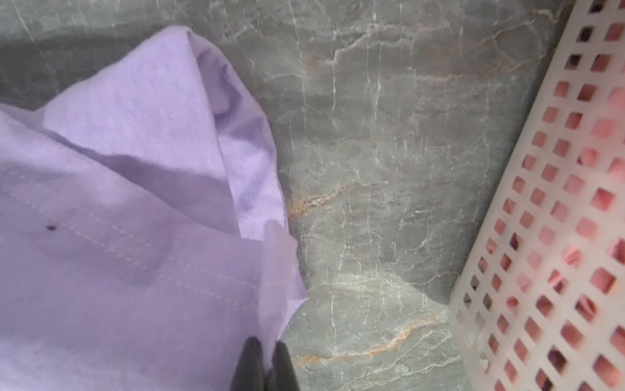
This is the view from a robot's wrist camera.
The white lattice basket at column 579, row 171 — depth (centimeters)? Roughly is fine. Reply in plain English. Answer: It's roughly 14 centimetres from the lens.
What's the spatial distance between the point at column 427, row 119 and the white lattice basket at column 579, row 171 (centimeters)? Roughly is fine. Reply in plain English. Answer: I'd say 6 centimetres.
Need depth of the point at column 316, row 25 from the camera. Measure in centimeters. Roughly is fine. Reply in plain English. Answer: Estimated at 15 centimetres.
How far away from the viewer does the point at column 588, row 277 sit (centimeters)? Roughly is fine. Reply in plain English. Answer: It's 13 centimetres away.
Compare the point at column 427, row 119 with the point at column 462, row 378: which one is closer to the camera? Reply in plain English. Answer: It looks like the point at column 427, row 119 is nearer.
